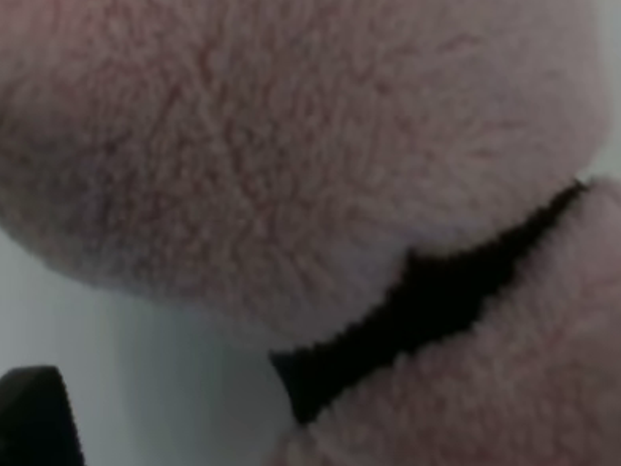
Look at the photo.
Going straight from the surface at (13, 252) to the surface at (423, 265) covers 88 millimetres.
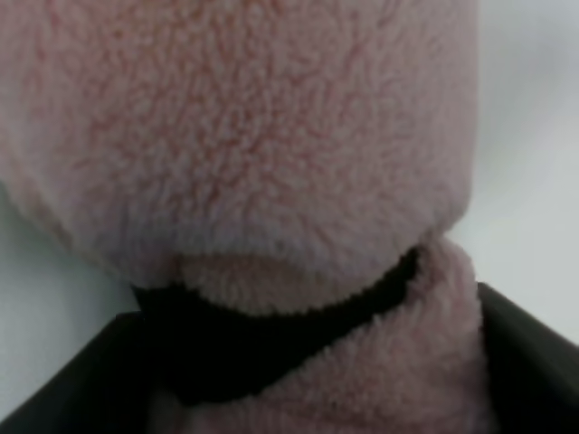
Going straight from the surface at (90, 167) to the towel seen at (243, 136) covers 24 millimetres.
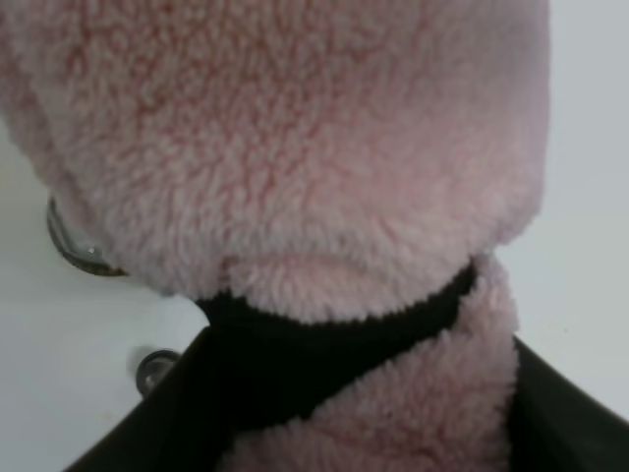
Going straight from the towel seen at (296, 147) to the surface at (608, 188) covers 452 millimetres.
